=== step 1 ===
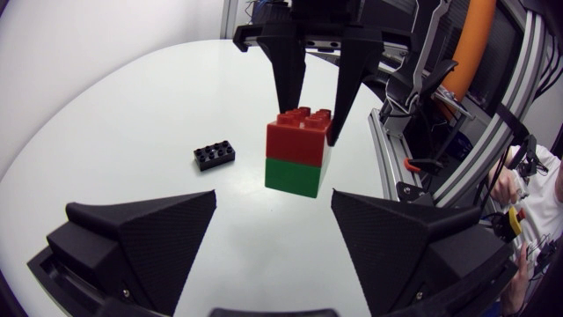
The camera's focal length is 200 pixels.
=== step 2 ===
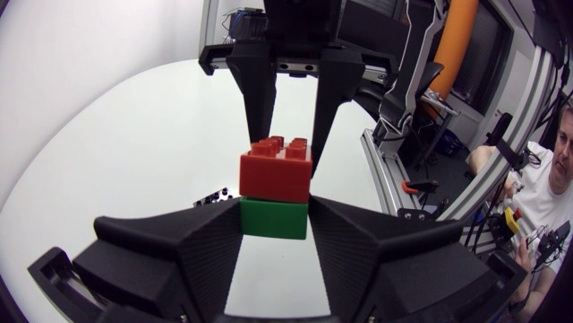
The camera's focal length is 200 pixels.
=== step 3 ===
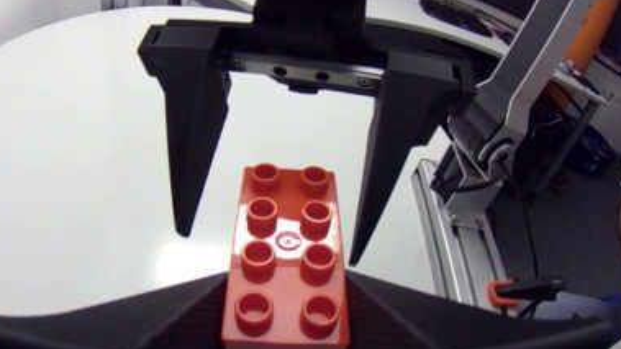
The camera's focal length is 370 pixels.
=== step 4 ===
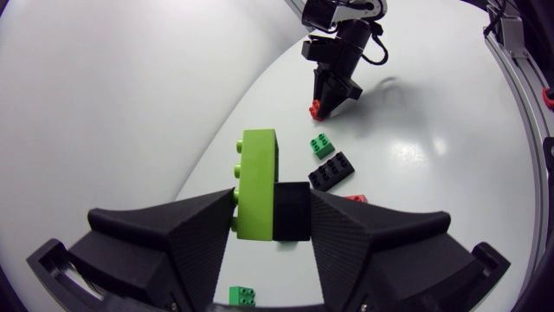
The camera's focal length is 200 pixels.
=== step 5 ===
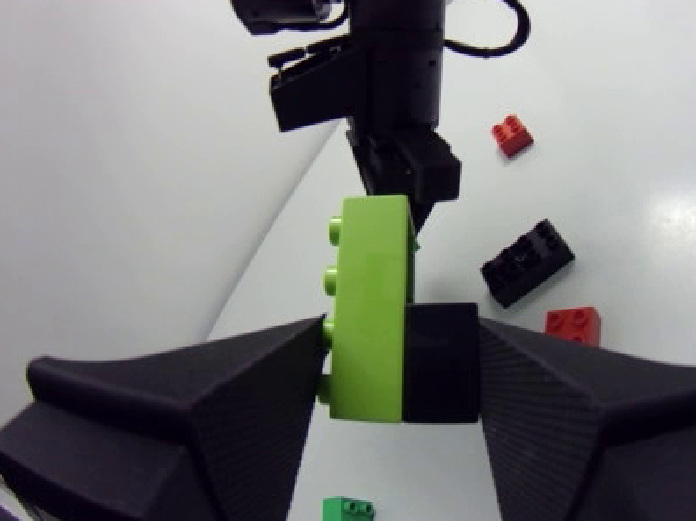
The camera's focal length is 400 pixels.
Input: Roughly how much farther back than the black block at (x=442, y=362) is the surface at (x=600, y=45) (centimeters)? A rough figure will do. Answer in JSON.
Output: {"answer_cm": 22}
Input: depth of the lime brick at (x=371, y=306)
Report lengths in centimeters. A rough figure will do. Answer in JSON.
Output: {"answer_cm": 11}
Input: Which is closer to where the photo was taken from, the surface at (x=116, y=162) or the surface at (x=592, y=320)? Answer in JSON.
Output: {"answer": "surface at (x=592, y=320)"}
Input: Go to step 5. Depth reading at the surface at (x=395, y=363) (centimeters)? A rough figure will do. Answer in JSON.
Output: {"answer_cm": 10}
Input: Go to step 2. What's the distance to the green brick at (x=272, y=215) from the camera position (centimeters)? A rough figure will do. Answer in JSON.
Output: {"answer_cm": 9}
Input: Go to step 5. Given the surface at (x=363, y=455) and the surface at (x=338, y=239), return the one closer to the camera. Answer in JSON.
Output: {"answer": "surface at (x=338, y=239)"}
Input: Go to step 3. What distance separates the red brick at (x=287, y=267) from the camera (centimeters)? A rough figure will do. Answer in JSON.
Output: {"answer_cm": 10}
